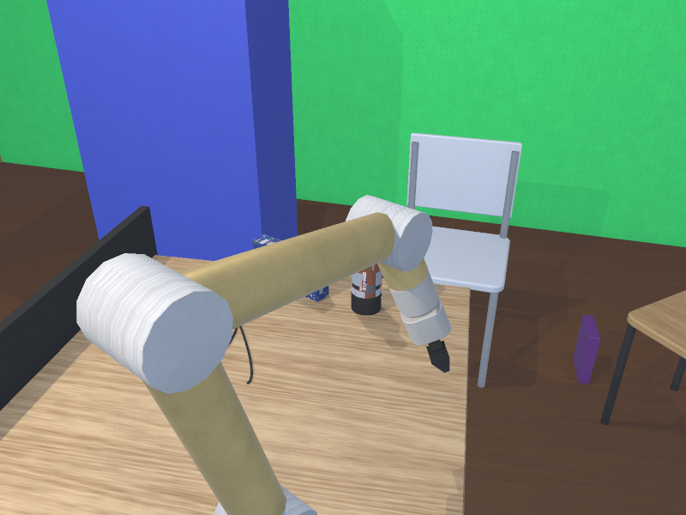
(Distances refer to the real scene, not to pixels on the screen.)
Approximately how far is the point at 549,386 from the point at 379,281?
4.727 feet

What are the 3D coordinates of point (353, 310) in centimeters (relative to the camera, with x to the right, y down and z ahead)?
(2.1, 10.5, 119.0)

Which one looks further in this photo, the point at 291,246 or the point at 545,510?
the point at 545,510

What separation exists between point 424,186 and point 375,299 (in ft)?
4.350

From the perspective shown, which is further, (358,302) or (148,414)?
(358,302)

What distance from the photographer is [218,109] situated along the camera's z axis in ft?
6.527

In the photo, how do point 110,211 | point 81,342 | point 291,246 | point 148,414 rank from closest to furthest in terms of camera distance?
point 291,246, point 148,414, point 81,342, point 110,211

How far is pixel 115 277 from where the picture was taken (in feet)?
1.333

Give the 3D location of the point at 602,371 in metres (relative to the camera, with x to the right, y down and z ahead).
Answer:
(1.038, 0.455, 2.395)

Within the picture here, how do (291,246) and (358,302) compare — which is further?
(358,302)

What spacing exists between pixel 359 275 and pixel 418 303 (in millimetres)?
391

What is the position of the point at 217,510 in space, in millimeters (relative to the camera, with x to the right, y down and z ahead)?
(-128, 258, 611)

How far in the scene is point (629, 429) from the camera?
211.7 centimetres

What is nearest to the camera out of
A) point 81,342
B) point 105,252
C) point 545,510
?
point 81,342

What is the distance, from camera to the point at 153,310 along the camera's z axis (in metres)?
0.376

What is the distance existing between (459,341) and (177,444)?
525 mm

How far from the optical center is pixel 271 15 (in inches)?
81.04

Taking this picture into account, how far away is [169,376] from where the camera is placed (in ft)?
1.290

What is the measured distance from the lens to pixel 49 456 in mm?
866

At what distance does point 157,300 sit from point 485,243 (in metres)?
2.102

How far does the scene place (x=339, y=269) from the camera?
0.583m

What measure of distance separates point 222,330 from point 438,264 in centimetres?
185.1

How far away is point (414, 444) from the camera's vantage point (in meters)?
0.887
